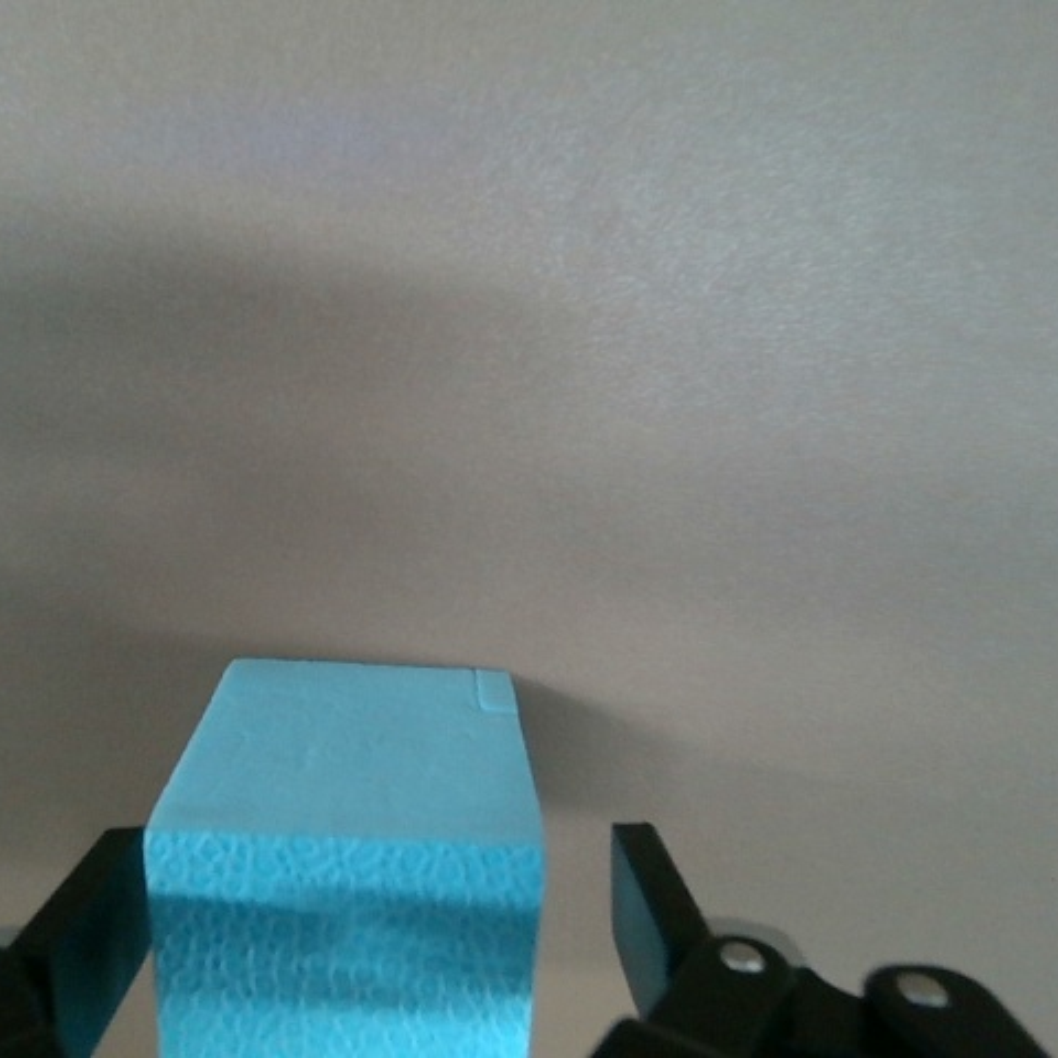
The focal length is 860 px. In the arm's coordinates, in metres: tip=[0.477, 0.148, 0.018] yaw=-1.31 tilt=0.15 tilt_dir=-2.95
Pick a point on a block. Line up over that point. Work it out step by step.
Block: at (347, 849)
Going straight down, the gripper lands at: (383, 842)
Offset right in the picture ≈ -0.003 m
Offset up in the picture ≈ 0.026 m
Picture right, in the arm's axes = (cos(yaw), sin(yaw)) = (cos(-1.31), sin(-1.31)) = (0.258, -0.966)
Picture up, in the arm's axes = (-sin(yaw), cos(yaw)) = (0.966, 0.258)
Move = offset right * picture right + offset up * picture up = -0.003 * (0.258, -0.966) + 0.026 * (0.966, 0.258) = (0.024, 0.010) m
Target = tip + move = (0.477, 0.148) + (0.024, 0.010) = (0.501, 0.158) m
Distance to move = sqrt(0.024^2 + 0.010^2) = 0.026 m
Lined up before the move (within 0.02 m)? 0.026 >= 0.02, so no
